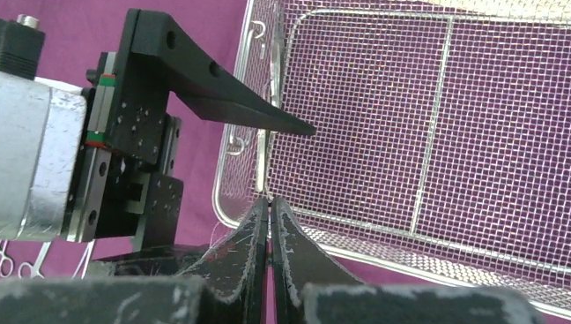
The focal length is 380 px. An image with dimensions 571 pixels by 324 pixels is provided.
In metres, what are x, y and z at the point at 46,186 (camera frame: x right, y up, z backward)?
(-0.089, -0.009, -0.140)

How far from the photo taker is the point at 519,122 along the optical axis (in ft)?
1.104

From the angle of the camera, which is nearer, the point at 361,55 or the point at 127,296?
the point at 127,296

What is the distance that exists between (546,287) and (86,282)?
0.378 m

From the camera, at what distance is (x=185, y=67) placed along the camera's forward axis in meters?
0.168

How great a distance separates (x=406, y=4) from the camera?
370 millimetres

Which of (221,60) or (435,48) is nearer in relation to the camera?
(435,48)

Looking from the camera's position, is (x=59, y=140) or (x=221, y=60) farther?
(x=221, y=60)

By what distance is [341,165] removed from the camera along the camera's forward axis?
0.383 meters

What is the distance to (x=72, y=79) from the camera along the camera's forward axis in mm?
505

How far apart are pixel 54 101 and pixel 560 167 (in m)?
0.375

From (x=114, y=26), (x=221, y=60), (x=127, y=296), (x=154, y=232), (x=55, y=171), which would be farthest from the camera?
(x=114, y=26)

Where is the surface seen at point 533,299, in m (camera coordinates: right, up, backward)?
(0.182, -0.101, -0.281)

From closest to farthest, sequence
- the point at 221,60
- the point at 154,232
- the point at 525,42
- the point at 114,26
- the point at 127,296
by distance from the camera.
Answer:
the point at 127,296, the point at 154,232, the point at 525,42, the point at 221,60, the point at 114,26

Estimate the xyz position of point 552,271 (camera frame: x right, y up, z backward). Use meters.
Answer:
(0.225, -0.092, -0.322)

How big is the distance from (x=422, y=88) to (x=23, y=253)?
0.552 m

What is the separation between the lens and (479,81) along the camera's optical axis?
34.7 cm

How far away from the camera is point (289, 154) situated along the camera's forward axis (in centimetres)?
40.1

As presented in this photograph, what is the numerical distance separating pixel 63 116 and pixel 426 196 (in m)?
0.309

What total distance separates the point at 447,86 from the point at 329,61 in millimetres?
116

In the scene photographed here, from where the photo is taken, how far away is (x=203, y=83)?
17.9 cm

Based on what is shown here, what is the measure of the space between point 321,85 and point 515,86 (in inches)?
7.01

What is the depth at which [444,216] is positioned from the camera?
353 mm
